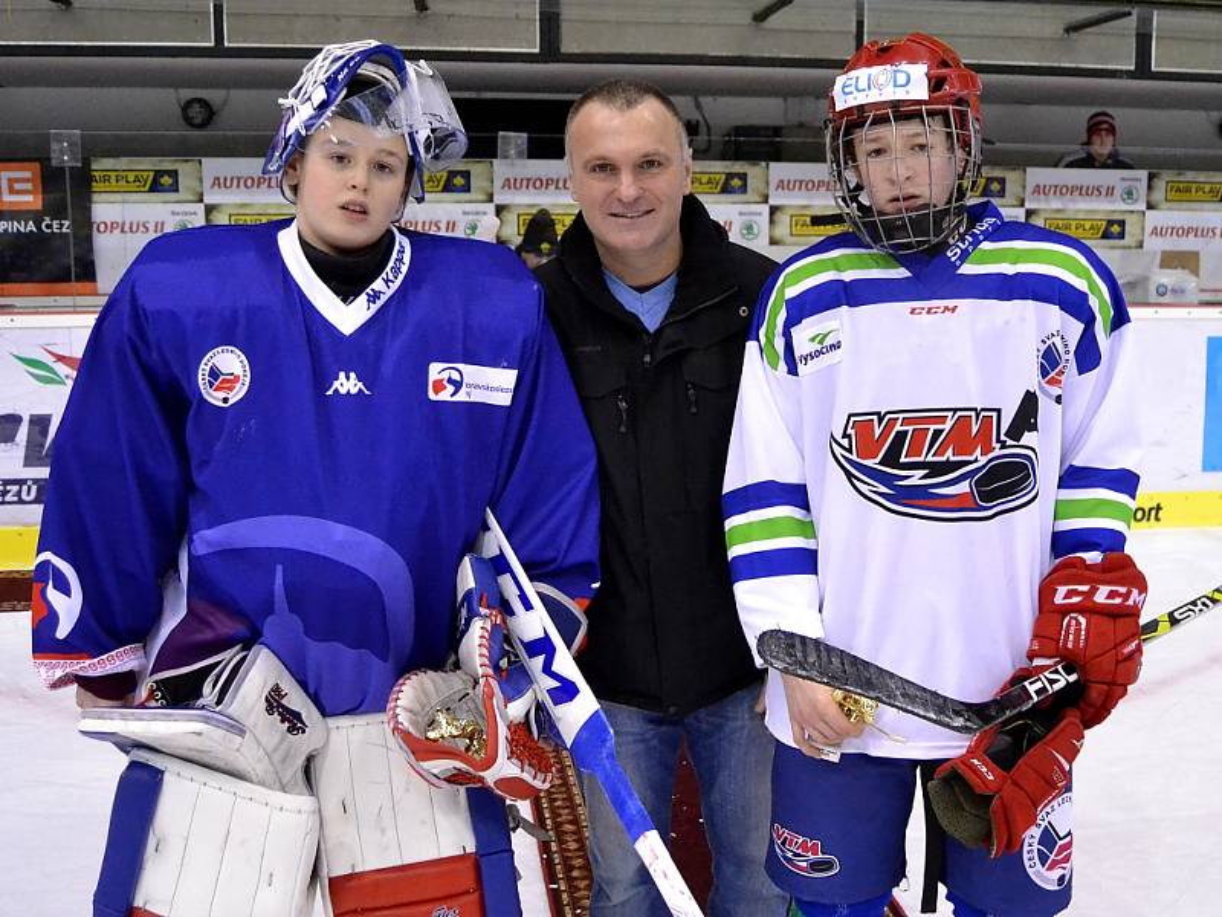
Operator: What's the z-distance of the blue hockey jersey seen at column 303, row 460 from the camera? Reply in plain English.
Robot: The blue hockey jersey seen at column 303, row 460 lies at roughly 102.0 in from the camera.
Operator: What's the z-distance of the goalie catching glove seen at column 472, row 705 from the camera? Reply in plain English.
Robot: The goalie catching glove seen at column 472, row 705 lies at roughly 102.4 in from the camera.
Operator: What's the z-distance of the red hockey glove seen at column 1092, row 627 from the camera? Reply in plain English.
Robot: The red hockey glove seen at column 1092, row 627 lies at roughly 101.5 in from the camera.
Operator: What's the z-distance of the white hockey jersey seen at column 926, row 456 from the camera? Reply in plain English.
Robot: The white hockey jersey seen at column 926, row 456 lies at roughly 104.3 in from the camera.
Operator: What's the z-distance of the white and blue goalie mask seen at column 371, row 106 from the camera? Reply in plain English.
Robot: The white and blue goalie mask seen at column 371, row 106 lies at roughly 104.0 in from the camera.
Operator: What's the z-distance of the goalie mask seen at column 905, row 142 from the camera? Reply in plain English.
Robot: The goalie mask seen at column 905, row 142 lies at roughly 105.6 in from the camera.
